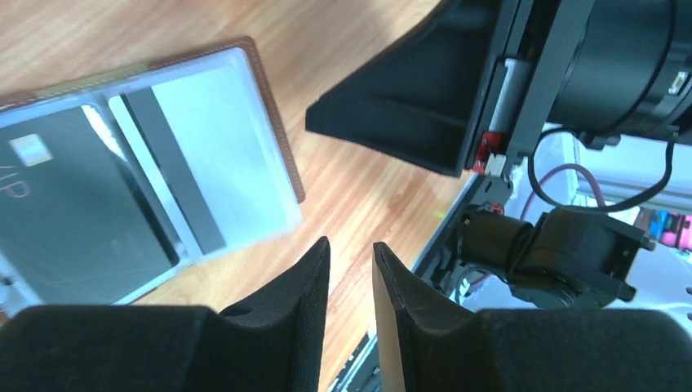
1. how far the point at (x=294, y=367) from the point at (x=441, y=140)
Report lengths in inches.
5.0
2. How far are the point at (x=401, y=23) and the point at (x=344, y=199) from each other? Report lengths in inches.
5.5
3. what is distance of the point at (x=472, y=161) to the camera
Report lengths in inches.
6.0
